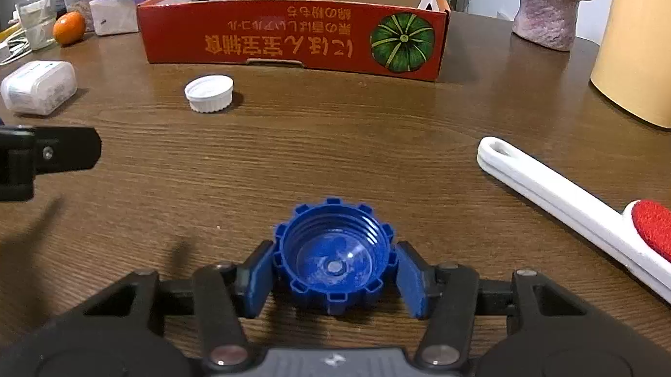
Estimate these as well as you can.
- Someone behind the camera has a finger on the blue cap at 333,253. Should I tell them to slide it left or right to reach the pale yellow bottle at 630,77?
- Right.
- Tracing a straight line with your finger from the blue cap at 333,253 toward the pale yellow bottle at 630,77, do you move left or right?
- Right.
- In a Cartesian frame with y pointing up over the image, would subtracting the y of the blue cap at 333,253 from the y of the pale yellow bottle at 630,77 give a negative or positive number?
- Positive.
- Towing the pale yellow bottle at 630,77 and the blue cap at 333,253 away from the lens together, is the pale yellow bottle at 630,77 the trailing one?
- No.
